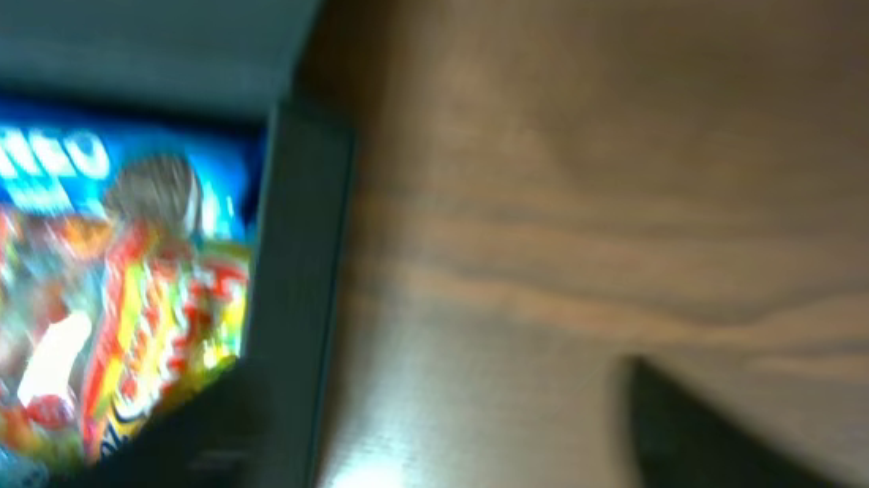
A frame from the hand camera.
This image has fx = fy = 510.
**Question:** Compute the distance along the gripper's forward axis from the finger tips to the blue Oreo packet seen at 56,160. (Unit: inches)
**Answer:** 4.4 inches.

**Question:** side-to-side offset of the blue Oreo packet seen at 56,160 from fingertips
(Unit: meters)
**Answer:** Left: 0.146 meters.

